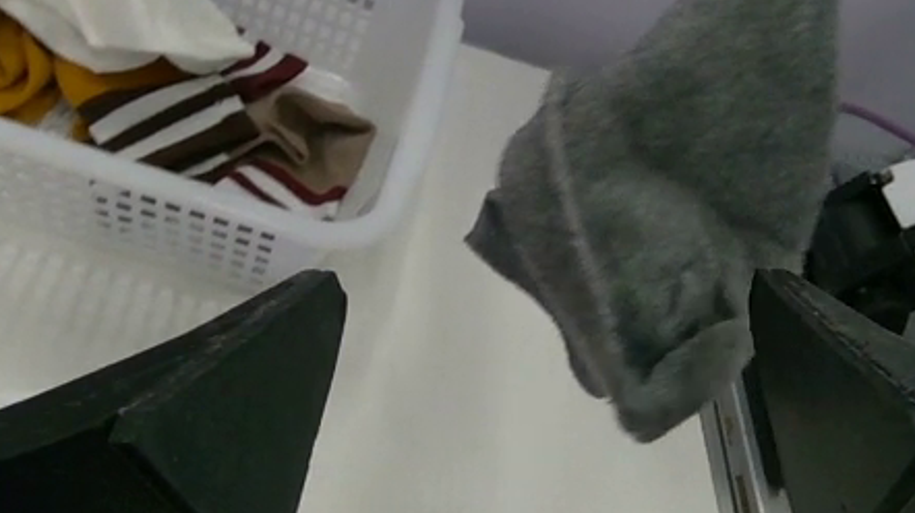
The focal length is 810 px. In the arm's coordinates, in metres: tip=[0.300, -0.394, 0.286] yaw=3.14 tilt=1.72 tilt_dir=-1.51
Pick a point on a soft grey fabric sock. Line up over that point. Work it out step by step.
Soft grey fabric sock: at (663, 176)
Where the gripper would land: (543, 281)
Error right in the picture ≈ 0.014 m
Error up in the picture ≈ 0.011 m
Picture right, in the arm's axes = (cos(yaw), sin(yaw)) = (cos(3.14), sin(3.14)) = (-1.000, 0.002)
Picture up, in the arm's axes = (-sin(yaw), cos(yaw)) = (-0.002, -1.000)
Move = error right * picture right + error up * picture up = 0.014 * (-1.000, 0.002) + 0.011 * (-0.002, -1.000) = (-0.014, -0.011) m
Goal = tip + move = (0.300, -0.394) + (-0.014, -0.011) = (0.286, -0.405) m
Distance to move = sqrt((-0.014)^2 + (-0.011)^2) = 0.018 m
Lined up already (within 0.02 m)? 0.018 < 0.02, so yes
